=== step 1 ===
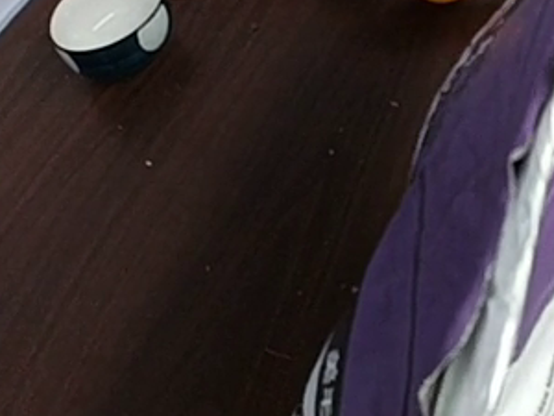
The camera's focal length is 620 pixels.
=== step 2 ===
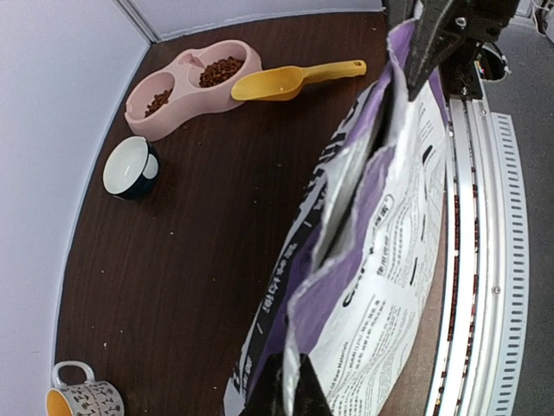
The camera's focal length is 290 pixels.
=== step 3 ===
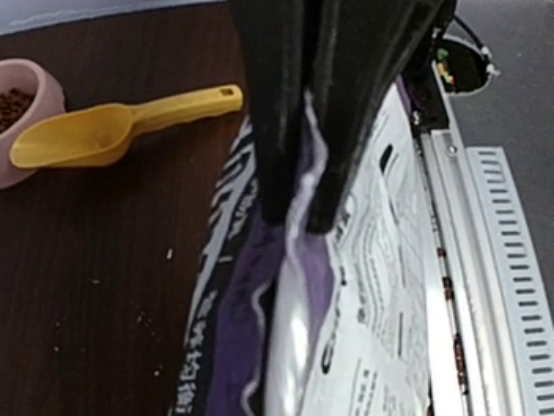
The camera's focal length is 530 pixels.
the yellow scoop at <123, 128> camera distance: 474 mm
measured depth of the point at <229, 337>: 120 mm
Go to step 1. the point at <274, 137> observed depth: 497 mm
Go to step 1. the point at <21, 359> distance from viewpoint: 441 mm
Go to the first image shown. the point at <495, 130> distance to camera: 96 mm
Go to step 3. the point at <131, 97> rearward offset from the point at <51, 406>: 186 mm
